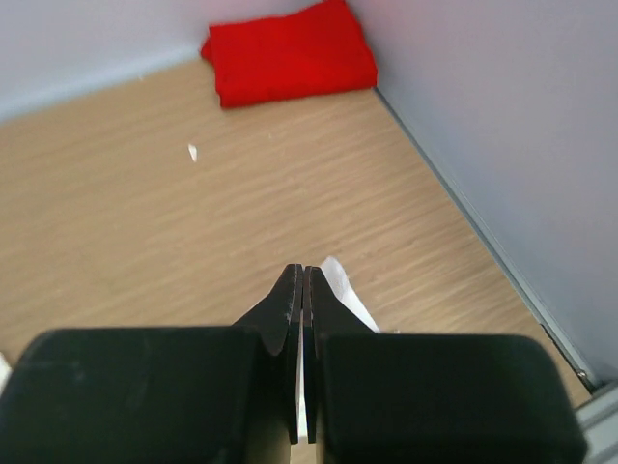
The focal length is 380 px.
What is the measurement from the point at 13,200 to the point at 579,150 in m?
0.691

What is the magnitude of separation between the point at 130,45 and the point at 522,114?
0.579m

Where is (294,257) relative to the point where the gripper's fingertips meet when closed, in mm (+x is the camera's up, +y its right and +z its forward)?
(-15, -17, 335)

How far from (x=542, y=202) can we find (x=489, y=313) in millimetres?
142

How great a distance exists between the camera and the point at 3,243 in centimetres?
49.6

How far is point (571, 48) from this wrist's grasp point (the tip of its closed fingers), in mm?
333

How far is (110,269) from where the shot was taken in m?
0.480

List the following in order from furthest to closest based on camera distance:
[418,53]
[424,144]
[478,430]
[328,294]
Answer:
[424,144]
[418,53]
[328,294]
[478,430]

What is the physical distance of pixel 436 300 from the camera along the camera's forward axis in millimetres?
459

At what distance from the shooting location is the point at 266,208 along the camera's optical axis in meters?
0.515

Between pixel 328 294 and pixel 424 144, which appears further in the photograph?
pixel 424 144

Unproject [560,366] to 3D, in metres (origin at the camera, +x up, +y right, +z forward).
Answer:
(-0.153, 0.283, 0.424)

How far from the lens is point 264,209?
1.687ft

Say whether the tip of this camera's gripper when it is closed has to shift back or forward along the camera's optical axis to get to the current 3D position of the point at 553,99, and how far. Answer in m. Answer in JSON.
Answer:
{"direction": "forward", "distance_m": 0.205}

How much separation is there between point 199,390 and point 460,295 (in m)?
0.475

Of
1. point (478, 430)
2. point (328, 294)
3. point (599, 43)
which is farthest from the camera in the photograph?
point (599, 43)

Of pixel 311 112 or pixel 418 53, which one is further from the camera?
pixel 311 112

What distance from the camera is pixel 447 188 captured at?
53.1cm

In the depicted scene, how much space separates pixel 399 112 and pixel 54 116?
54.2 cm

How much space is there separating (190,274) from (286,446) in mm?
418

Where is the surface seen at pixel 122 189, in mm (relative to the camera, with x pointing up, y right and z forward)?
(58, -265, 530)

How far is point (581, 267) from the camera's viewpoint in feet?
1.311

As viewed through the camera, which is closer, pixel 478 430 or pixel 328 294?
pixel 478 430

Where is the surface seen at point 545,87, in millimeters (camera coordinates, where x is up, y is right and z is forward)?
(138, 225, 358)

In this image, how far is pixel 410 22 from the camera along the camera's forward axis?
0.509 m

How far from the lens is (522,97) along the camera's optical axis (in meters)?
0.386

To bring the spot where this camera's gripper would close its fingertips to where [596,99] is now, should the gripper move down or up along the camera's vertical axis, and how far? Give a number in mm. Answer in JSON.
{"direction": "up", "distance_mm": 130}
